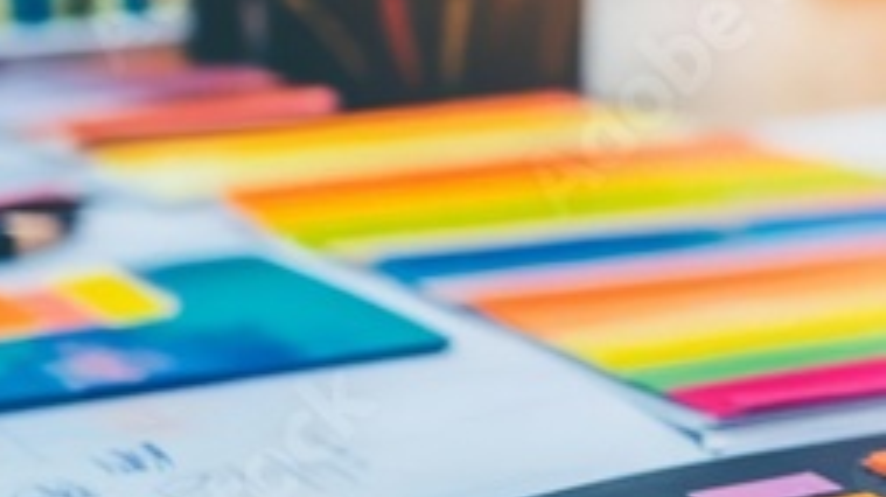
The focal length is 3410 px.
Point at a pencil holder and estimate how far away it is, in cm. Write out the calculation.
Location: (393, 26)
Endpoints: (194, 19), (579, 33)
Apparent size = sqrt((579 - 194)^2 + (33 - 19)^2) = 385 px
Physical size ≈ 11.0 cm
Distance = focal length * physical size / apparent size = 3410 * 11.0 / 385 = 97.4 cm
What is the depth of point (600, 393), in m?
0.710
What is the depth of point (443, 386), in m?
0.716
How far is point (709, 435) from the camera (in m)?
0.685
